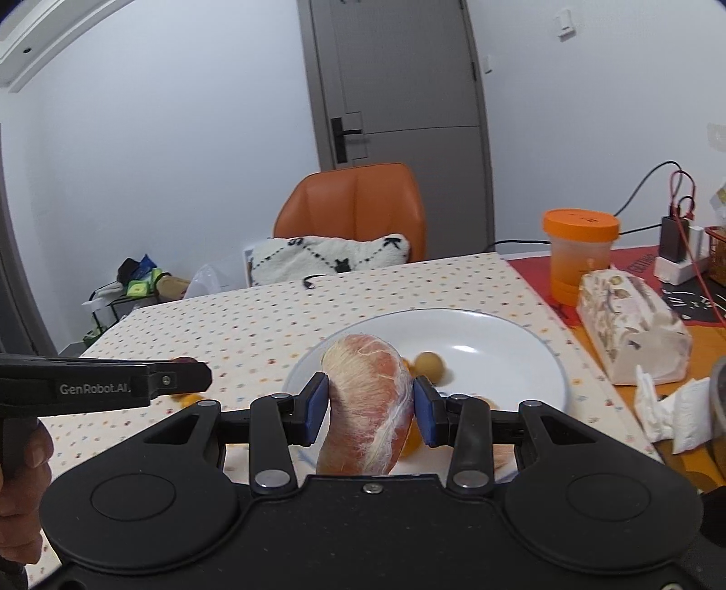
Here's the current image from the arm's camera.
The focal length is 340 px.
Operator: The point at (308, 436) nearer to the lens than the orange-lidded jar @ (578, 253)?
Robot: yes
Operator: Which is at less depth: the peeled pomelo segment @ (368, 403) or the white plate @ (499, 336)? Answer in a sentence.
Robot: In the comparison between the peeled pomelo segment @ (368, 403) and the white plate @ (499, 336), the closer to the camera is the peeled pomelo segment.
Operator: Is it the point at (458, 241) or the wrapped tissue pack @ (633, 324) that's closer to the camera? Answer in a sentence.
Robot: Comparing the point at (458, 241) and the wrapped tissue pack @ (633, 324), the smaller distance from the camera belongs to the wrapped tissue pack @ (633, 324).
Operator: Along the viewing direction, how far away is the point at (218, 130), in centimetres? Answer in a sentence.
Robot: Along the camera's viewing axis, the point at (218, 130) is 148.1 cm out.
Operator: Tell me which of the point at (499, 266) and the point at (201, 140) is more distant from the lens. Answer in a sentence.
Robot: Measured from the camera, the farther of the point at (499, 266) and the point at (201, 140) is the point at (201, 140).
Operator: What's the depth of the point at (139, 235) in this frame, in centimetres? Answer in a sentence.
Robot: The camera sees the point at (139, 235) at a depth of 165.9 cm.
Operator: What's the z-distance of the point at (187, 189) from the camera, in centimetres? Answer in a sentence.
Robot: From where the picture was taken, the point at (187, 189) is about 159.2 cm away.
